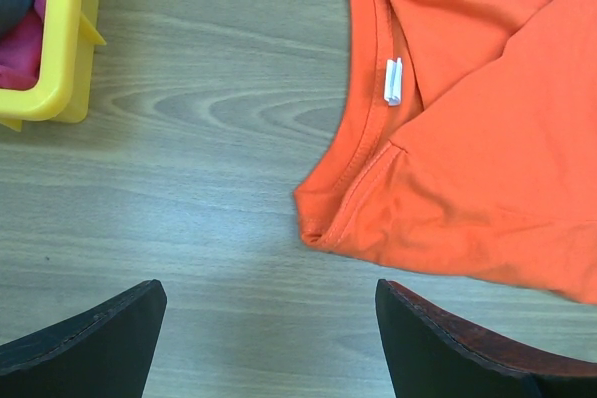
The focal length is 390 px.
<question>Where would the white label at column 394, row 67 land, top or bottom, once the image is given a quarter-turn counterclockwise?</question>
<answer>top</answer>
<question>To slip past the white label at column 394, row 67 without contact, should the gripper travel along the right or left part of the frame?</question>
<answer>left</answer>
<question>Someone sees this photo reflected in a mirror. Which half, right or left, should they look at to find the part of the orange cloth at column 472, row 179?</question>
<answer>left</answer>
